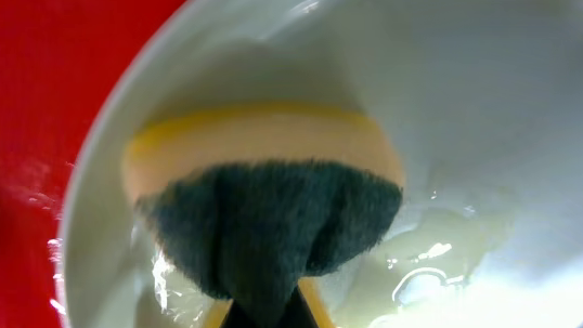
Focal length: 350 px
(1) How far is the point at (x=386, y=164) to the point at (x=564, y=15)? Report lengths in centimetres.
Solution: 5.1 cm.
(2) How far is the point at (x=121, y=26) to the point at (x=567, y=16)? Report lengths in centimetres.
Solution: 10.0 cm.
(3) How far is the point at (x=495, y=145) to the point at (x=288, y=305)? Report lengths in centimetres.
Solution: 6.7 cm.
